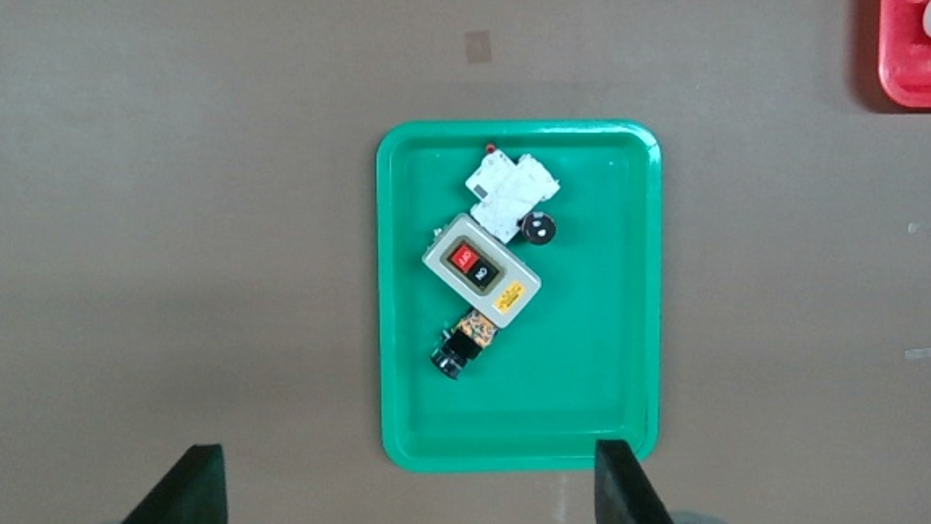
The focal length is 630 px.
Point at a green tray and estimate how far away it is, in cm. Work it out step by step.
Location: (568, 379)
Opposite edges: (518, 122), (518, 468)
Size in the image = 468 - 122 = 346 px
Actual size: about 32.8 cm
Depth = focal length * actual size / size in the image = 630 * 32.8 / 346 = 59.7 cm
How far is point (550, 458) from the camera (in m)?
0.597
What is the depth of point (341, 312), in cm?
61.0
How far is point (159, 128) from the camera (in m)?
0.593
